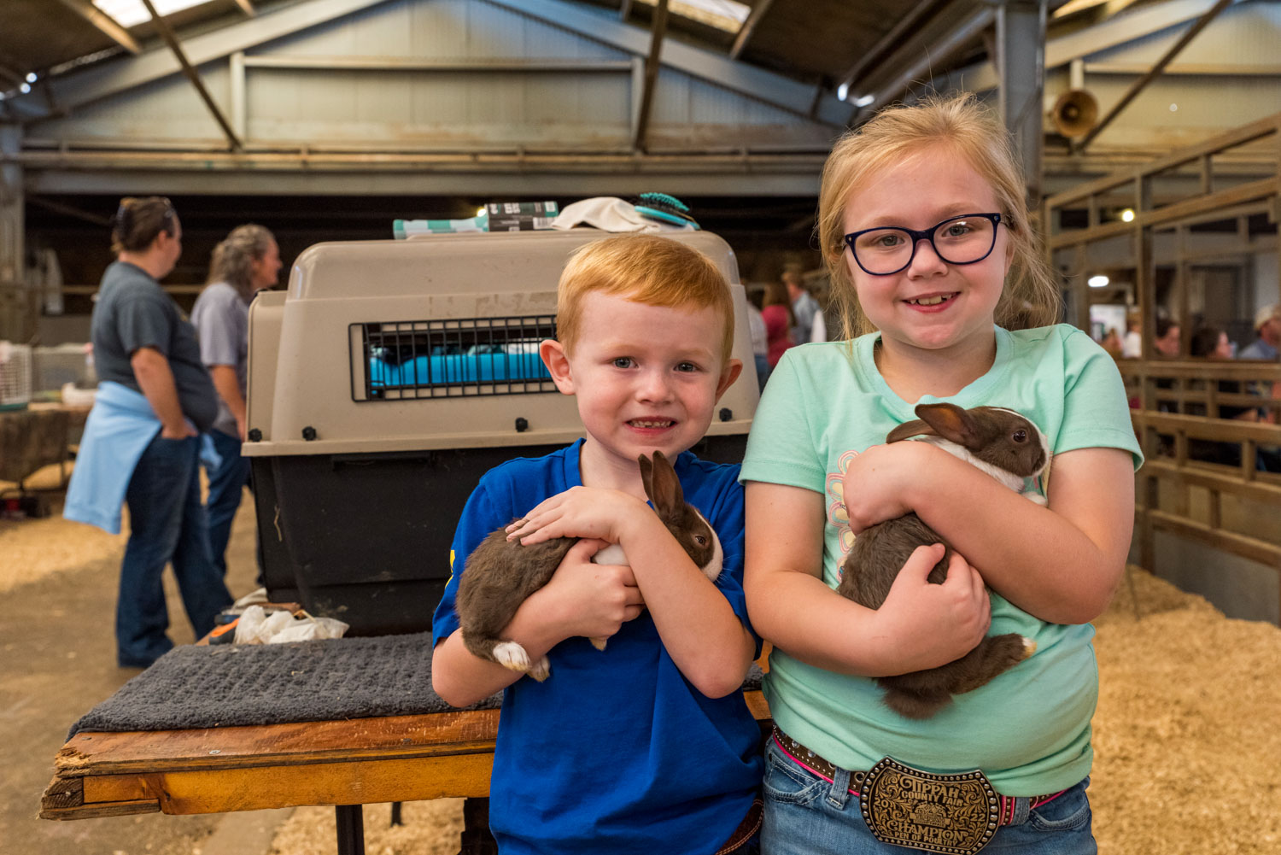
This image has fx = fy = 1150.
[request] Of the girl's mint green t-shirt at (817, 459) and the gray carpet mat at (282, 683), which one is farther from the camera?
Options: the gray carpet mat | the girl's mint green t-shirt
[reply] the gray carpet mat
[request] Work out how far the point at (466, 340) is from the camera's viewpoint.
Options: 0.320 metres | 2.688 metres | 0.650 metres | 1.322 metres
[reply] 1.322 metres
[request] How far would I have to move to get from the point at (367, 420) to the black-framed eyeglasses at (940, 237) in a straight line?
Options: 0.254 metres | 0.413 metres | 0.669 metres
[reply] 0.669 metres
